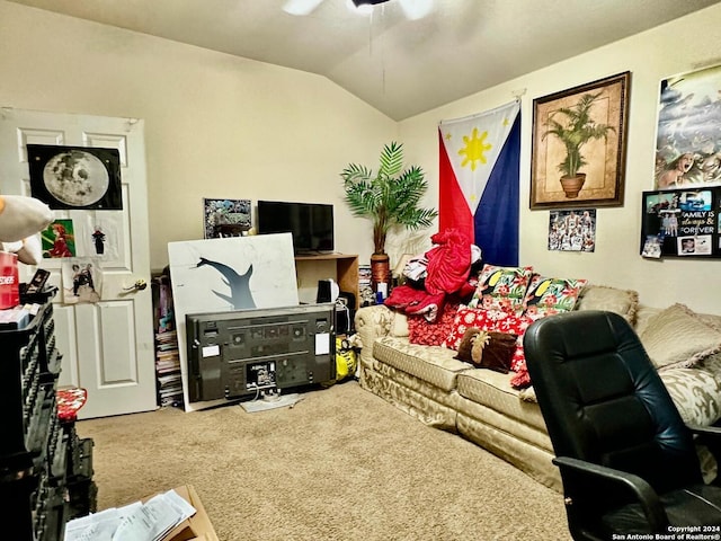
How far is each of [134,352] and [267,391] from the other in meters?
0.99

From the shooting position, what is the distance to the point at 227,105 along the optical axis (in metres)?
3.65

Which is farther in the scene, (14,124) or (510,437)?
(14,124)

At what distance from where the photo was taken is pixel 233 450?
2.51 metres

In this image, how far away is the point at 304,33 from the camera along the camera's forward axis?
3227 millimetres

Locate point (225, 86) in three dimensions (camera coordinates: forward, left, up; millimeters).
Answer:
(3625, 1127, 1542)

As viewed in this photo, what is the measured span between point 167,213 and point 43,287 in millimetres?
2234

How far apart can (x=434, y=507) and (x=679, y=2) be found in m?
2.81

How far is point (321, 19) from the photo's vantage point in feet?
9.87

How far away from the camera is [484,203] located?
3.54m

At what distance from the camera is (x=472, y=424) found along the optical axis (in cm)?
251

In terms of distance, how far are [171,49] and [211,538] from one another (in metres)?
3.42

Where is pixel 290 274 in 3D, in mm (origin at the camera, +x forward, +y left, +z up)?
(3529, 574, -32)

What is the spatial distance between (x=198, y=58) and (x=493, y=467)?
361 centimetres

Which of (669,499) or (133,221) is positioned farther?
(133,221)

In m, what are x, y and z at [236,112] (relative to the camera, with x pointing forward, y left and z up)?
(3.70, 1.06, 1.35)

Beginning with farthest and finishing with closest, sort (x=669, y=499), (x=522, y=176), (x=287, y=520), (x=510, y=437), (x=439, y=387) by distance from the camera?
(x=522, y=176)
(x=439, y=387)
(x=510, y=437)
(x=287, y=520)
(x=669, y=499)

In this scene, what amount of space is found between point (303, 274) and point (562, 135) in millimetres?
2401

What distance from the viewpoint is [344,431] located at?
2746 millimetres

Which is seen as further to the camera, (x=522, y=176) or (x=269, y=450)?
(x=522, y=176)

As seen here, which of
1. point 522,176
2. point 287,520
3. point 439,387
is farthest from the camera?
point 522,176

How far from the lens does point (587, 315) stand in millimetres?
1507

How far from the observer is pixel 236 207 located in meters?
3.72
